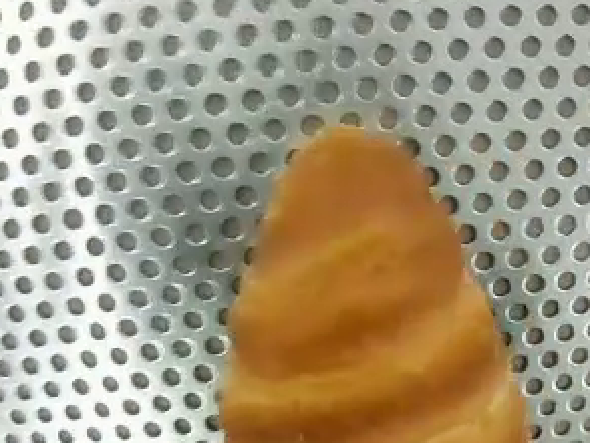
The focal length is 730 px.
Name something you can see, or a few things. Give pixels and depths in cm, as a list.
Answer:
- golden croissant-shaped bread [373,423]: 13.0 cm

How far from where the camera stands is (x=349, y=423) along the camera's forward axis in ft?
0.431

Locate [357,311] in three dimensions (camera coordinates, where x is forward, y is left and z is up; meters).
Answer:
(0.133, -0.011, -0.016)

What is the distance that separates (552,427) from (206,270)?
9.6 centimetres

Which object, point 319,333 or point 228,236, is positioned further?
point 228,236

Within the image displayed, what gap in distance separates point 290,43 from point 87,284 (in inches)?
2.87

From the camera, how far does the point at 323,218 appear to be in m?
0.137

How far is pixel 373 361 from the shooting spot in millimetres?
132

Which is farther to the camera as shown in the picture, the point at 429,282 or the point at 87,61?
the point at 87,61

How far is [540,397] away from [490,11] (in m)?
0.095

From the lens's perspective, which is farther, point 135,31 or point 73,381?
point 73,381

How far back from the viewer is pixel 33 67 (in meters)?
0.159

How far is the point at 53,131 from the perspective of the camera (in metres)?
0.161

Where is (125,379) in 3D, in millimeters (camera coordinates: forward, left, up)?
(175, 42, -38)

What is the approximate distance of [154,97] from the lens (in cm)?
15.8

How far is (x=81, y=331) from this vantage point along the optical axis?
0.172 m

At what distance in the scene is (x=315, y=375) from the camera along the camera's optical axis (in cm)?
13.5

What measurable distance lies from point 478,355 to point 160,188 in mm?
78
